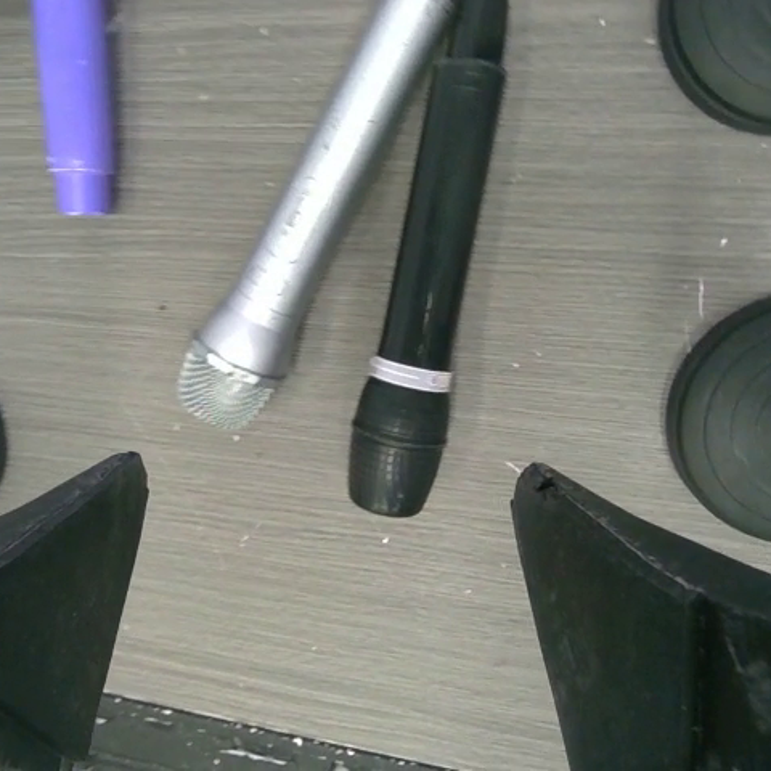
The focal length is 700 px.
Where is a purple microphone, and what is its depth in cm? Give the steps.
Location: (71, 55)
Edge pixels: (42, 109), (109, 104)
Apparent size = sqrt((109 - 42)^2 + (109 - 104)^2) = 67 px
True size ≈ 3.2 cm
Distance = focal length * true size / apparent size = 700 * 3.2 / 67 = 33.4 cm
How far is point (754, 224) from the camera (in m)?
0.297
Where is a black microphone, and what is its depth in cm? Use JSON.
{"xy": [397, 442], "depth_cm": 30.7}
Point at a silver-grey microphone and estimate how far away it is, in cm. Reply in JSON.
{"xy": [236, 362], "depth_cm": 31.4}
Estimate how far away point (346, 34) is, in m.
0.320
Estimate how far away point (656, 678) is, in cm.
8.3
